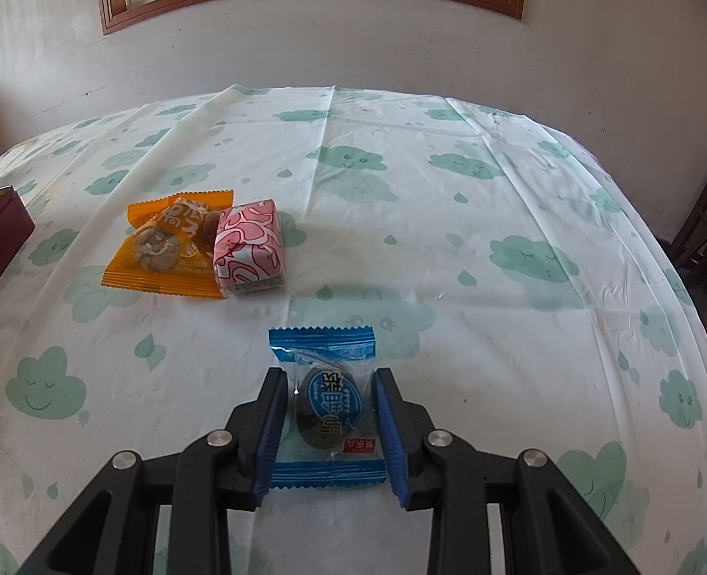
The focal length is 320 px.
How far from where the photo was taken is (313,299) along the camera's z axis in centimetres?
15.7

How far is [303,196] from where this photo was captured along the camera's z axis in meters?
0.214

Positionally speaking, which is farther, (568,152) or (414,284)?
(568,152)

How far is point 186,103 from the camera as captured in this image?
0.393 m

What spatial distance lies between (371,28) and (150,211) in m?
1.031

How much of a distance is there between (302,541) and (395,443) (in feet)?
0.180

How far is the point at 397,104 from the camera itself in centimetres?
37.9

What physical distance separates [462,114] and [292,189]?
0.298 m

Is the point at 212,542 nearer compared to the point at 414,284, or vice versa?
the point at 212,542

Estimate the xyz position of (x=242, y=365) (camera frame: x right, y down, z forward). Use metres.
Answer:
(-0.047, 0.034, 0.131)

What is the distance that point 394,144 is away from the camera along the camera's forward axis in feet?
0.934

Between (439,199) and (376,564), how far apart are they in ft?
0.723

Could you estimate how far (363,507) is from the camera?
0.317ft

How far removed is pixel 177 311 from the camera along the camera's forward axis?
0.479 feet

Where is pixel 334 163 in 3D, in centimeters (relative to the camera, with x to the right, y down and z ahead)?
(-1.4, -10.1, 25.0)

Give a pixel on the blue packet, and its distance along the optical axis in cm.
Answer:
[327, 402], 10.3 cm

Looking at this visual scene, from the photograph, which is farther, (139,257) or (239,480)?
(139,257)

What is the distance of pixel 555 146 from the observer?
0.351 m
